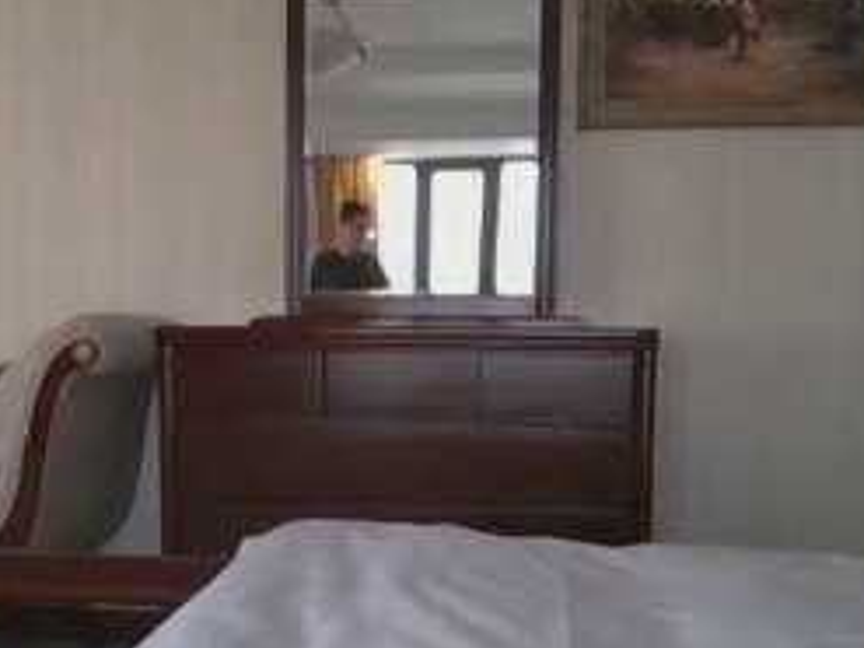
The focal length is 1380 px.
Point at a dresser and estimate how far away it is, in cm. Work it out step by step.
Position in the image: (299, 418)
Endpoints: (160, 436), (654, 426)
Size in pixels = √((654 − 160)² + (436 − 426)²) = 494 px
Real size ≈ 113.4 cm
Depth = focal length × real size ÷ size in pixels = 1380 × 113.4 ÷ 494 = 316.8 cm
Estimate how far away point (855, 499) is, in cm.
350.0
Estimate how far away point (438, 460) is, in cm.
316.2
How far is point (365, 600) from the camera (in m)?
1.298
